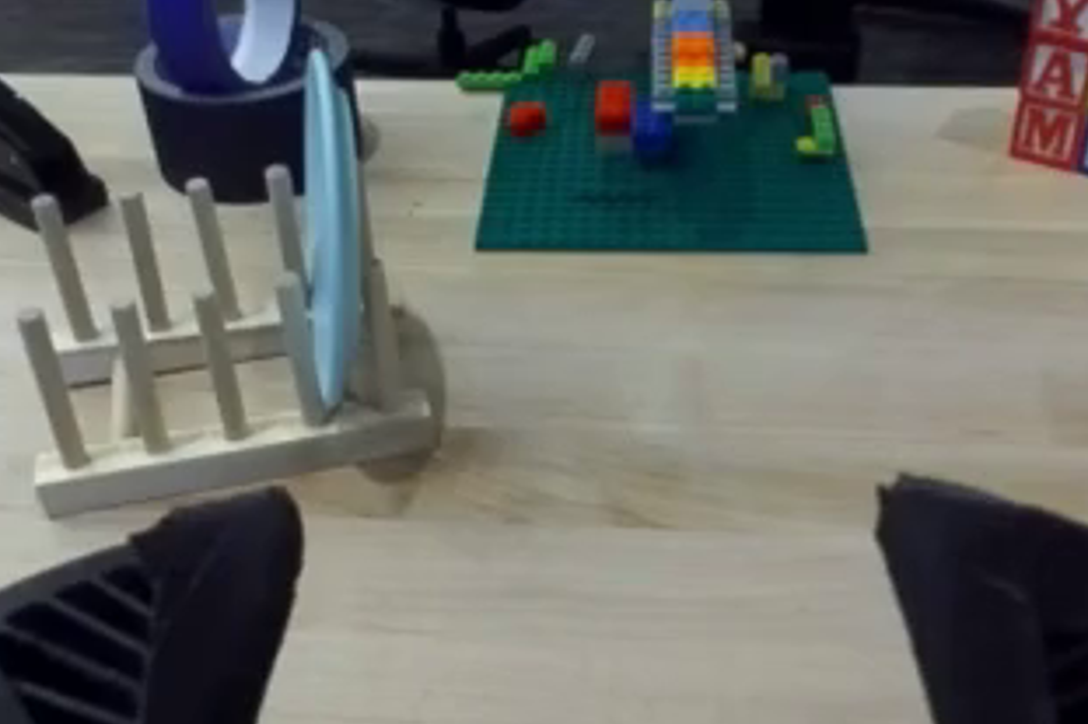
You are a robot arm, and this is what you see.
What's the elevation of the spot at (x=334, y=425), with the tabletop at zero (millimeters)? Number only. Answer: 17
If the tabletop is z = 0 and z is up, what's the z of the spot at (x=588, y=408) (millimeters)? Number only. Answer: 0
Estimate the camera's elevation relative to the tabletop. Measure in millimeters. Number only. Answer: 285
